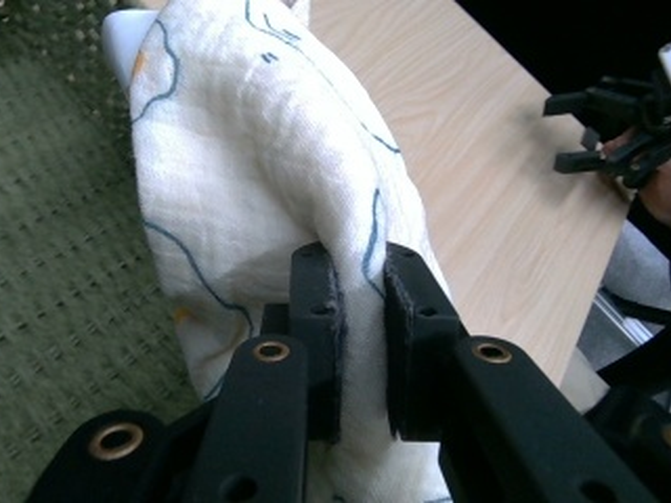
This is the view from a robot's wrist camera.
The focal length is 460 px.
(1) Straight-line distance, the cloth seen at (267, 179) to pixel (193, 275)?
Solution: They're about 1.2 inches apart.
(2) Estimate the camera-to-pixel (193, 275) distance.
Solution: That's 4.4 inches.
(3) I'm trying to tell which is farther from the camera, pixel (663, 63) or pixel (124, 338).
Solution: Pixel (663, 63) is more distant.
